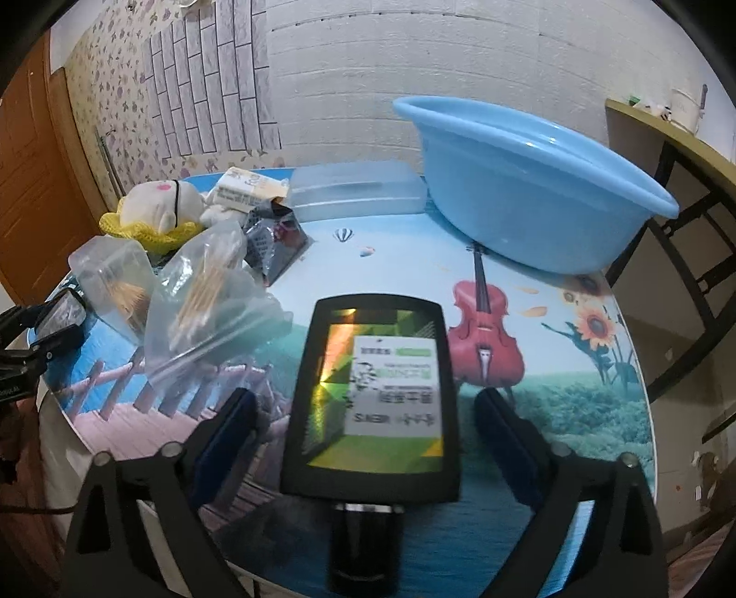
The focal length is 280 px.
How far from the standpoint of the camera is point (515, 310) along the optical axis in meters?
0.155

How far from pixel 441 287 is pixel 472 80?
0.628m

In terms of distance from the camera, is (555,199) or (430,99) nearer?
(555,199)

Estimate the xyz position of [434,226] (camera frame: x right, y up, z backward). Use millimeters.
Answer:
(57, 68, -217)

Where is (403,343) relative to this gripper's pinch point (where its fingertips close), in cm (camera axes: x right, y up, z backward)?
(1.4, 2.3, 1.8)

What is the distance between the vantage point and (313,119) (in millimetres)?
653

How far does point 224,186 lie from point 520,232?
21.7cm

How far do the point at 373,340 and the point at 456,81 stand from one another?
2.258 ft

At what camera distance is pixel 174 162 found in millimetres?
875

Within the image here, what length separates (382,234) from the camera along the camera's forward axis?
20.8 cm

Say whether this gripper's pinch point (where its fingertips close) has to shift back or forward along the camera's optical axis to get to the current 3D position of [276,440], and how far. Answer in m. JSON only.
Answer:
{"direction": "back", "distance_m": 0.023}

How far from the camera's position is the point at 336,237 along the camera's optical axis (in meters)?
0.206

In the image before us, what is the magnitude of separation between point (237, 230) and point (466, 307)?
0.474ft

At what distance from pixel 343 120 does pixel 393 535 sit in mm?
815

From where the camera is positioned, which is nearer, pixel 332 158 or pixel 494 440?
pixel 494 440

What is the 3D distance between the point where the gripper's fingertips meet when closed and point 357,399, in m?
0.035

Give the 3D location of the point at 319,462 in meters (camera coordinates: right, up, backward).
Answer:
(-0.014, -0.048, -0.079)

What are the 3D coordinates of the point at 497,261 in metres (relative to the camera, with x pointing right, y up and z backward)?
(0.096, 0.035, -0.186)

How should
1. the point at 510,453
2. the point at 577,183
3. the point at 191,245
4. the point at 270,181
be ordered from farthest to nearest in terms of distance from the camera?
the point at 270,181, the point at 191,245, the point at 577,183, the point at 510,453

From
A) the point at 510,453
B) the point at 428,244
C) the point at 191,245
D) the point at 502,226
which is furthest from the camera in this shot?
the point at 428,244

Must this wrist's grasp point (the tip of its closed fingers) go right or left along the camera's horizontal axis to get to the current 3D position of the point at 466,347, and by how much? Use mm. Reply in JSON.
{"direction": "right", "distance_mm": 51}

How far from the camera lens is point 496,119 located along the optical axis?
0.808ft

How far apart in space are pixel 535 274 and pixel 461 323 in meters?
0.083

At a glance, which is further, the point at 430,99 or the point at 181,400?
the point at 430,99

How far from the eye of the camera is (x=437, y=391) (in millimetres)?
97

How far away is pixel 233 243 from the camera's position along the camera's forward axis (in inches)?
5.86

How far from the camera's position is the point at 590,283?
0.173 meters
